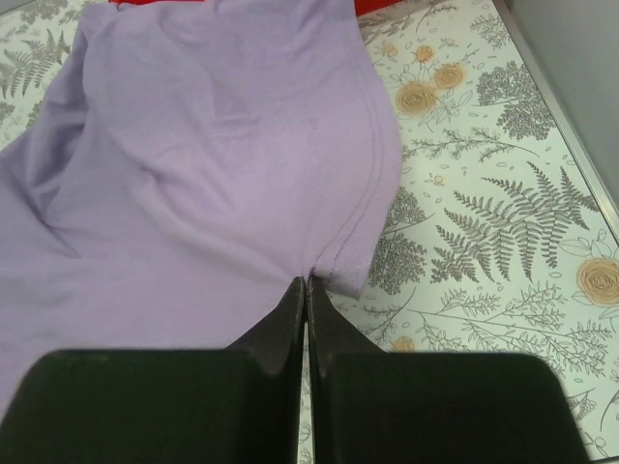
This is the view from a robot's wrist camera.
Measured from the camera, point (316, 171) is 30.4 centimetres away.
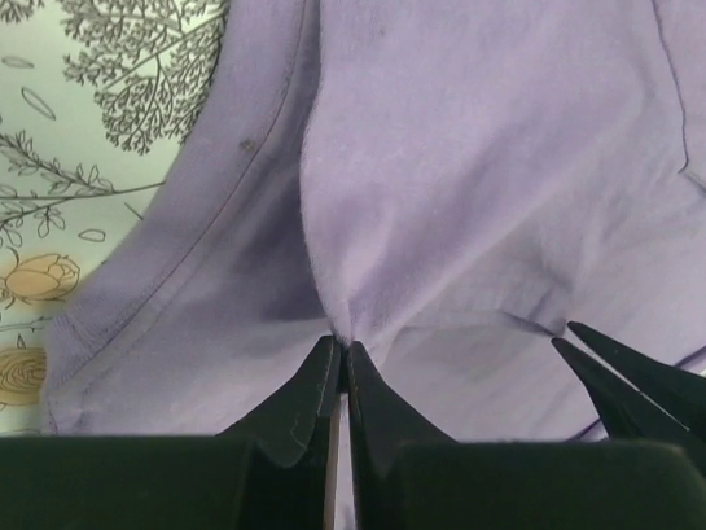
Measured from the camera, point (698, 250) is 35.0 centimetres away.
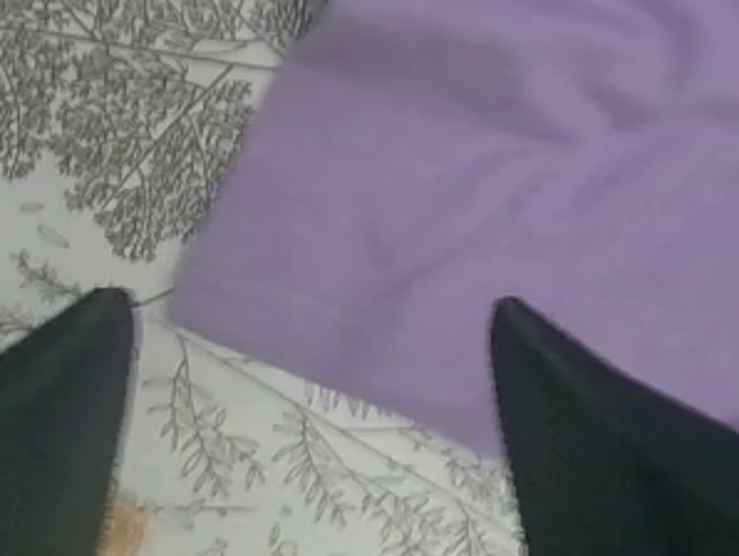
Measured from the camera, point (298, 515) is 29.4 centimetres away.
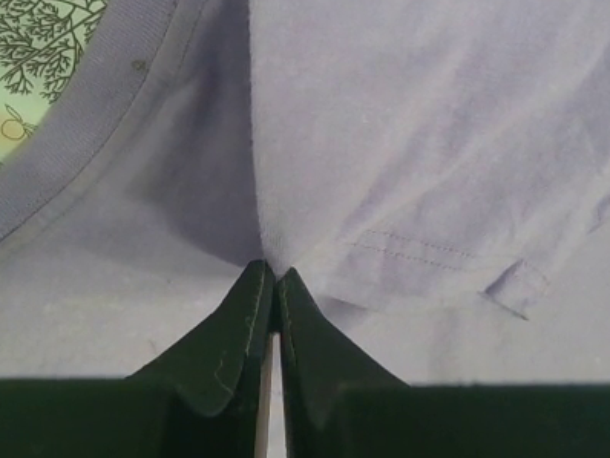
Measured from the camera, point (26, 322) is 21.6 centimetres away.
